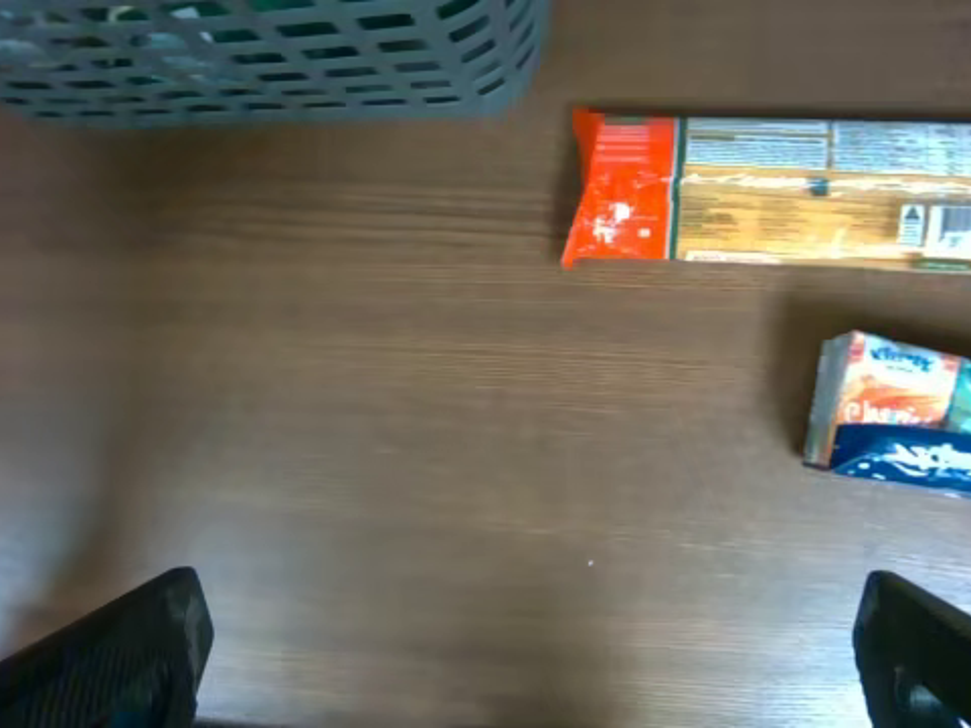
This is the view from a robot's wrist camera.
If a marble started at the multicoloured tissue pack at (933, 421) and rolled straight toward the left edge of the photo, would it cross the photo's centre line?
yes
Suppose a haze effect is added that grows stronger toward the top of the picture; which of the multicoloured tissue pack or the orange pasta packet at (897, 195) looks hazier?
the orange pasta packet
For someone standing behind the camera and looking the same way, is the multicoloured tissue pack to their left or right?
right
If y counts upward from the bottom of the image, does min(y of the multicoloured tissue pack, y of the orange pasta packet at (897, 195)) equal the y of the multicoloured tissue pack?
yes
